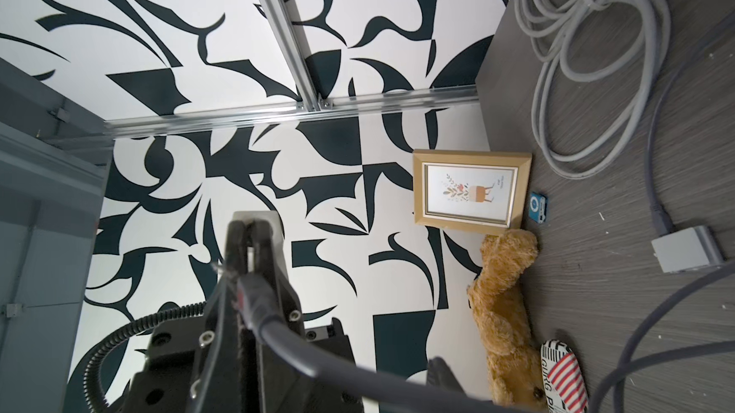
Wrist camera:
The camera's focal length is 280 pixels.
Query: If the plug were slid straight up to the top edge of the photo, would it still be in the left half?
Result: no
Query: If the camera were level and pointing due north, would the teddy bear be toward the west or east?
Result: east
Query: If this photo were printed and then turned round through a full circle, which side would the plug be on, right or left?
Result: right
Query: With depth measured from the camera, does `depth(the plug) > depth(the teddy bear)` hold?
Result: no
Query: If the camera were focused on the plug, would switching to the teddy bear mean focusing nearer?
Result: no
